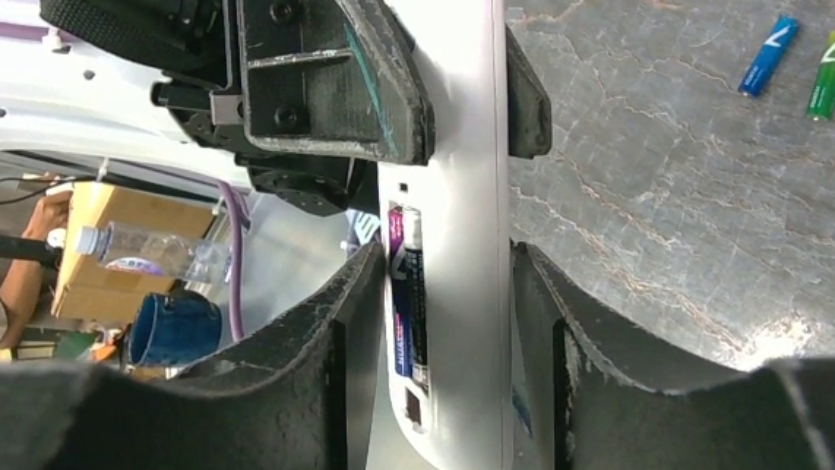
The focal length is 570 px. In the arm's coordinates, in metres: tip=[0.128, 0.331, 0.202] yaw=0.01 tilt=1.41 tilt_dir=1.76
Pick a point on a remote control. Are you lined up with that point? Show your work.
Remote control: at (459, 126)
Spot straight below the gripper: (447, 255)
Offset right in the image: about 0.031 m
Offset up in the image: about 0.015 m
Image right, in the arm's axes = (cos(yaw), sin(yaw)) = (cos(0.01), sin(0.01)) = (1.000, 0.010)
Image up, in the arm's axes = (-sin(yaw), cos(yaw)) = (-0.010, 1.000)
Move = offset right * image right + offset up * image up = 0.031 * (1.000, 0.010) + 0.015 * (-0.010, 1.000) = (0.031, 0.015) m
Target = tip + move = (0.128, 0.331) + (0.031, 0.015) = (0.159, 0.346) m
Length of the move = sqrt(0.031^2 + 0.015^2) = 0.034 m
Lined up (within 0.02 m)? 0.034 >= 0.02, so no
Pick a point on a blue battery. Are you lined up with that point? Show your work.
Blue battery: at (768, 54)
Spot straight below the gripper: (447, 255)
Offset right in the image: about 0.045 m
Offset up in the image: about 0.136 m
Image right, in the arm's axes = (cos(yaw), sin(yaw)) = (cos(0.01), sin(0.01)) = (1.000, 0.010)
Image up, in the arm's axes = (-sin(yaw), cos(yaw)) = (-0.010, 1.000)
Move = offset right * image right + offset up * image up = 0.045 * (1.000, 0.010) + 0.136 * (-0.010, 1.000) = (0.044, 0.136) m
Target = tip + move = (0.128, 0.331) + (0.044, 0.136) = (0.172, 0.467) m
Length of the move = sqrt(0.044^2 + 0.136^2) = 0.143 m
Lined up (within 0.02 m)? 0.143 >= 0.02, so no
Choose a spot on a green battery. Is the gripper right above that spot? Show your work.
Green battery: at (831, 73)
Spot straight below the gripper: (447, 255)
Offset right in the image: about 0.068 m
Offset up in the image: about 0.111 m
Image right, in the arm's axes = (cos(yaw), sin(yaw)) = (cos(0.01), sin(0.01)) = (1.000, 0.010)
Image up, in the arm's axes = (-sin(yaw), cos(yaw)) = (-0.010, 1.000)
Move = offset right * image right + offset up * image up = 0.068 * (1.000, 0.010) + 0.111 * (-0.010, 1.000) = (0.067, 0.112) m
Target = tip + move = (0.128, 0.331) + (0.067, 0.112) = (0.195, 0.443) m
Length of the move = sqrt(0.067^2 + 0.112^2) = 0.131 m
Lined up (within 0.02 m)? 0.131 >= 0.02, so no
